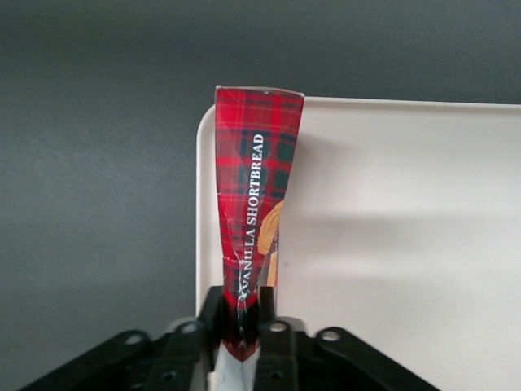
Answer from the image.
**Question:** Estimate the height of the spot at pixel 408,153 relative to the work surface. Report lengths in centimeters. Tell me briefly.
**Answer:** Its height is 0.0 cm.

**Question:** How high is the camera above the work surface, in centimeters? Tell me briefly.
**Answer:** It's 24.2 cm up.

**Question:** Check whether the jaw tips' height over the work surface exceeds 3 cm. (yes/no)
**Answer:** yes

